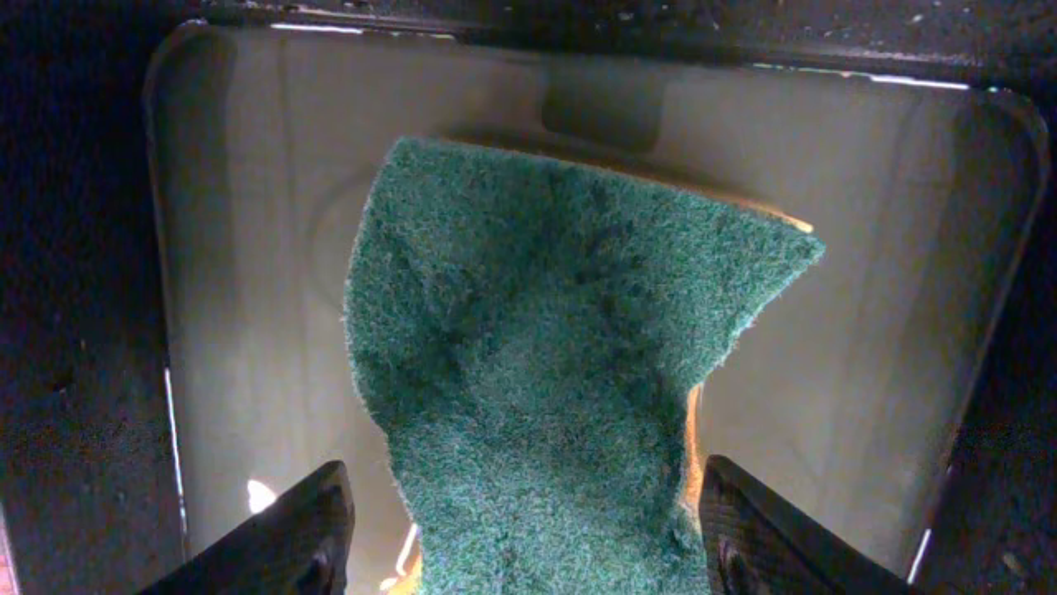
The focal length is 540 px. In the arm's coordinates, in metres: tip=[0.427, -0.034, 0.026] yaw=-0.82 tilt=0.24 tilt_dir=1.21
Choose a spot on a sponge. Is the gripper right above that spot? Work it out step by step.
Sponge: at (559, 286)
Spot straight below the gripper: (524, 488)
Error right in the image: about 0.005 m
Error up in the image: about 0.038 m
Image right, in the arm's axes = (cos(yaw), sin(yaw)) = (cos(-0.82), sin(-0.82)) = (0.682, -0.731)
Image up, in the arm's axes = (-sin(yaw), cos(yaw)) = (0.731, 0.682)
Move = error right * image right + error up * image up = 0.005 * (0.682, -0.731) + 0.038 * (0.731, 0.682) = (0.031, 0.022) m
New position = tip + move = (0.427, -0.034) + (0.031, 0.022) = (0.458, -0.012) m
Distance to move = sqrt(0.031^2 + 0.022^2) = 0.038 m
Lined up (within 0.02 m)? 0.038 >= 0.02, so no
